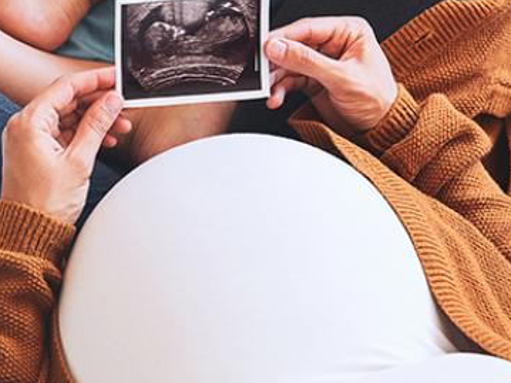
Prompt: From this vantage point, how far off is the ultrasound photo?
A: 194.1 centimeters
B: 99.0 centimeters
C: 50.5 centimeters
D: 25.8 centimeters
Response: B

